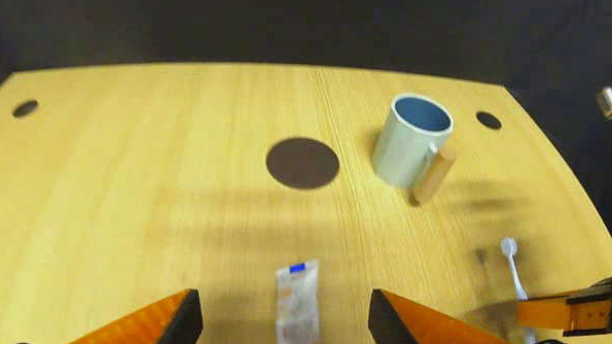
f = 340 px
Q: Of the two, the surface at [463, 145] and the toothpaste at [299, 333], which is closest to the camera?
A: The toothpaste at [299, 333].
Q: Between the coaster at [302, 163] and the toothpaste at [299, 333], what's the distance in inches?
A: 8.5 inches.
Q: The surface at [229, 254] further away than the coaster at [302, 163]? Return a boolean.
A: False
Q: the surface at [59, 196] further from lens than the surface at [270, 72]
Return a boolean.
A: False
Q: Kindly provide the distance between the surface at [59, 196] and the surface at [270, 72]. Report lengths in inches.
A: 15.1 inches.
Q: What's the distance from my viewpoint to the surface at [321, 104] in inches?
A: 18.6 inches.
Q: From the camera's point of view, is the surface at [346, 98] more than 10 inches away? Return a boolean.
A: True
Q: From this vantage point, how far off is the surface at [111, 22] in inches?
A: 16.7 inches.
